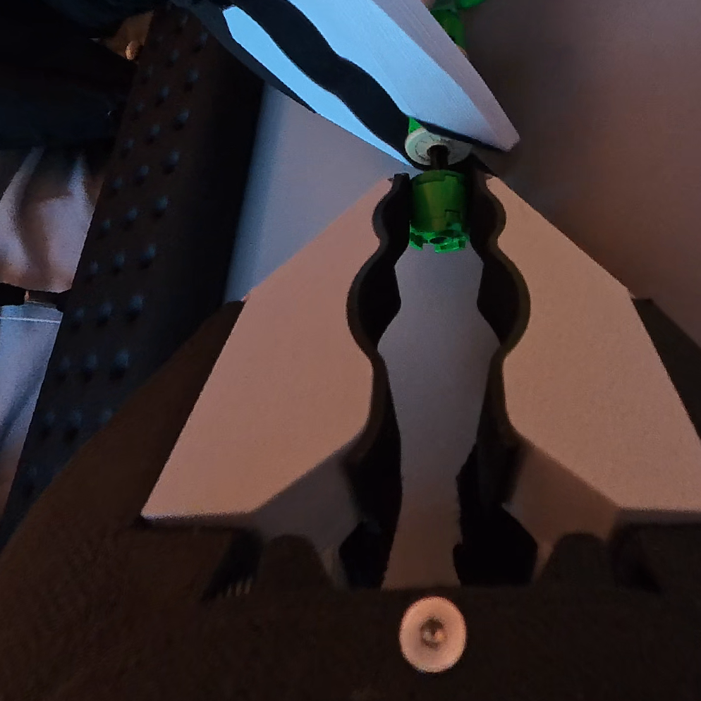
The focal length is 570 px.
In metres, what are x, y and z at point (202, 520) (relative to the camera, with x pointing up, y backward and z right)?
(-0.017, -0.072, -0.016)

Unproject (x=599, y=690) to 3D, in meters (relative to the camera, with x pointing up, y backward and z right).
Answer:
(-0.027, -0.050, 0.021)

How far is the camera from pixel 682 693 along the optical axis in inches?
1.94

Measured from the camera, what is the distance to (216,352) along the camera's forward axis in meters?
0.092

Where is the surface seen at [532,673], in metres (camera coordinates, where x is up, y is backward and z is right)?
(-0.026, -0.052, 0.016)

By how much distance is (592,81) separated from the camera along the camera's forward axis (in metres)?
0.137

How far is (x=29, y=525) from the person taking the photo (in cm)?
7.4

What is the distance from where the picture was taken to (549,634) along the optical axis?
2.12 inches

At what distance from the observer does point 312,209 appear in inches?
8.30

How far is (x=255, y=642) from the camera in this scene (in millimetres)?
58

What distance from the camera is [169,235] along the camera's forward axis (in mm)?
233

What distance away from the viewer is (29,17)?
0.338 meters
